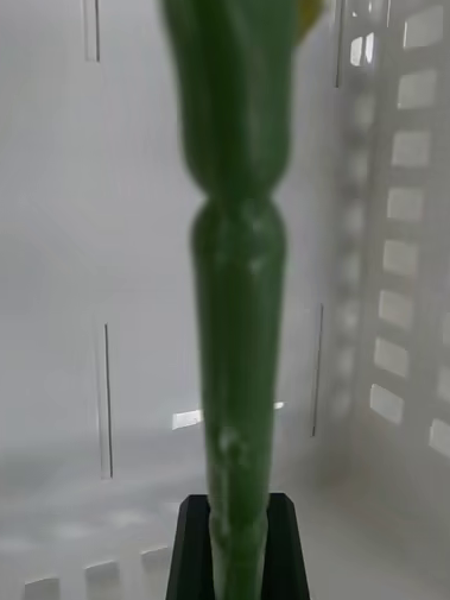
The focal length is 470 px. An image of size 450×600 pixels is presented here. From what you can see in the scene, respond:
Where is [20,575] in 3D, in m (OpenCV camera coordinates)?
(-0.087, 0.118, 0.204)

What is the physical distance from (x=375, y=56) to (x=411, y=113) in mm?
34

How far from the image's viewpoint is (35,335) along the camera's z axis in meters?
0.189

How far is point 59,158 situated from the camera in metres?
0.175

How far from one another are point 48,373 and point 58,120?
10.1cm

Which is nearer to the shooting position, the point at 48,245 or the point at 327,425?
the point at 48,245

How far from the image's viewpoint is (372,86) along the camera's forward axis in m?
0.216

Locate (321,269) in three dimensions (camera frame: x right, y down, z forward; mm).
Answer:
(47, -15, 229)

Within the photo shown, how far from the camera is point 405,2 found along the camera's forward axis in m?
0.199

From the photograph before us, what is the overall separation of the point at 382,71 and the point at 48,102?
0.150 meters

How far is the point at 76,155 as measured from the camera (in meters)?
0.177

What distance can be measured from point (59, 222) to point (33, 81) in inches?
2.05

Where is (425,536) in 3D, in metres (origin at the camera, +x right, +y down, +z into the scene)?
(0.090, 0.106, 0.212)

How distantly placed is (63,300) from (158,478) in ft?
0.315

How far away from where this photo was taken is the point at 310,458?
247 mm

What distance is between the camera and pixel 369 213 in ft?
0.751

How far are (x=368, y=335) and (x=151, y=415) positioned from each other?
11.3cm

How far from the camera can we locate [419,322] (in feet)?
0.696

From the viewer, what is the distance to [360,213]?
0.230 m
